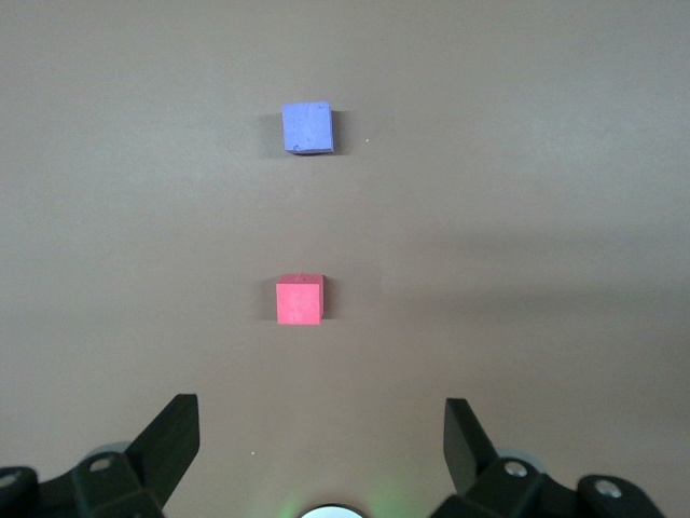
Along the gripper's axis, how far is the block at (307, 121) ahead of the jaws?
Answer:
0.392 metres
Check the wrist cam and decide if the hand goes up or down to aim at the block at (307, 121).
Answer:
up
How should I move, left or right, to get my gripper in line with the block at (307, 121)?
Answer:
left
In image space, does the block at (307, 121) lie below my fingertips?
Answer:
no
